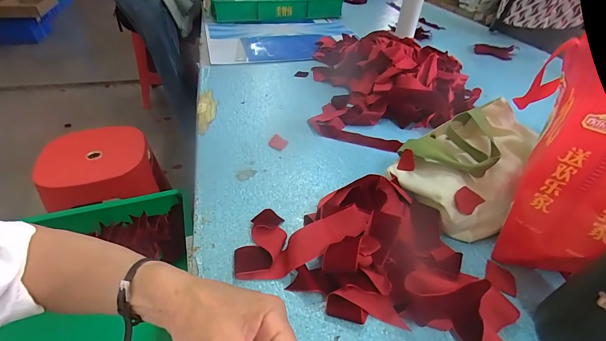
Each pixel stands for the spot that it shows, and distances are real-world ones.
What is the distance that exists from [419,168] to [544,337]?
0.248m

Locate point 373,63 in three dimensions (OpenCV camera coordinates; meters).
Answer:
(0.176, -0.266, 0.737)

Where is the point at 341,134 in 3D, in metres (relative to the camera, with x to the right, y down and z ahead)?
(0.080, -0.073, 0.605)

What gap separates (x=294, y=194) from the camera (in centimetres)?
46.6

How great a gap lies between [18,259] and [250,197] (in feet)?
0.859

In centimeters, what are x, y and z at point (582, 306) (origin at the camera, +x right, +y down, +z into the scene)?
(25.9, 12.5, 27.4)

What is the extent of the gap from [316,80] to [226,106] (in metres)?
0.265

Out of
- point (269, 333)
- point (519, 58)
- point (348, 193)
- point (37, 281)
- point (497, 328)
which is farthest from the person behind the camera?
point (519, 58)

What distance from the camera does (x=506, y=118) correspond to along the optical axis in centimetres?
48.0

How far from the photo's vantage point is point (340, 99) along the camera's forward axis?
710mm

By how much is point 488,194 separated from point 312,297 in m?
0.278

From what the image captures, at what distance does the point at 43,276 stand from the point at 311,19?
121.6 cm

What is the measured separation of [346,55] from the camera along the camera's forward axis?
0.871 m

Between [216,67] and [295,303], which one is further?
[216,67]

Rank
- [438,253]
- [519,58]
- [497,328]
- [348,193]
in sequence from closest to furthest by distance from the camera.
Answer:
1. [497,328]
2. [438,253]
3. [348,193]
4. [519,58]

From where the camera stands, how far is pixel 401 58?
28.31 inches

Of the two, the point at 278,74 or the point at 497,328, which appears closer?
the point at 497,328

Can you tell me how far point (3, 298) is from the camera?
0.238m

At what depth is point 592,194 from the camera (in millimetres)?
307

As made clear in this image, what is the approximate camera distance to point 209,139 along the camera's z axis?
0.567 meters

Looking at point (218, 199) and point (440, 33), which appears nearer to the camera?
point (218, 199)

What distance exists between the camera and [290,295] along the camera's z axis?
0.339 meters

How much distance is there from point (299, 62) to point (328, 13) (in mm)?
517
